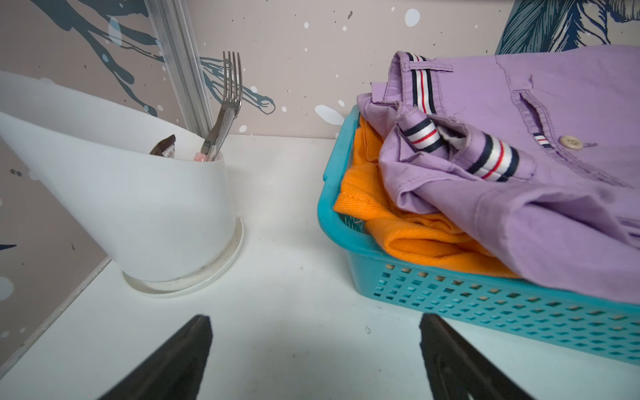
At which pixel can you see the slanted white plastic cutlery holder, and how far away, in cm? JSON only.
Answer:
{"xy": [139, 207], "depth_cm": 15.1}

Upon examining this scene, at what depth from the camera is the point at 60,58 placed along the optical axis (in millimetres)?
252

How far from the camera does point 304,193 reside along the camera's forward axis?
33.8 centimetres

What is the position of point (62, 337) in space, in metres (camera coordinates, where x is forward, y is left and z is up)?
(0.188, 0.214, -0.112)

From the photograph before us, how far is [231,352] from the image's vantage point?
18.0 centimetres

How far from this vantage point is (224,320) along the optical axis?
19.9cm

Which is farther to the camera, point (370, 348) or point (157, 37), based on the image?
point (157, 37)

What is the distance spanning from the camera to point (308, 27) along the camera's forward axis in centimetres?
38.1

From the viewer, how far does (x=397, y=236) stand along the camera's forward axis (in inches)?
4.30

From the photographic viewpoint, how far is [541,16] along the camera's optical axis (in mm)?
356

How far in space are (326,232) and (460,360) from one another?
0.09 meters

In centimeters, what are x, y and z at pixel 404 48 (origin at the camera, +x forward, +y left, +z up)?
(38.7, -15.2, 23.9)

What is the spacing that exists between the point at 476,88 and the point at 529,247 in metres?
0.20

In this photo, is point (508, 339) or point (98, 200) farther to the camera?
point (508, 339)

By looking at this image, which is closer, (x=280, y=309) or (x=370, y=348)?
(x=370, y=348)

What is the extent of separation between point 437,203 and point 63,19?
42.0cm

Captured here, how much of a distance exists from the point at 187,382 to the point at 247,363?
0.369 ft

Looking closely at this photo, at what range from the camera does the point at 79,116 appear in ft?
0.59

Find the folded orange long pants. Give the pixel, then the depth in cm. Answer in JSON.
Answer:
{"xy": [409, 235], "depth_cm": 11.0}
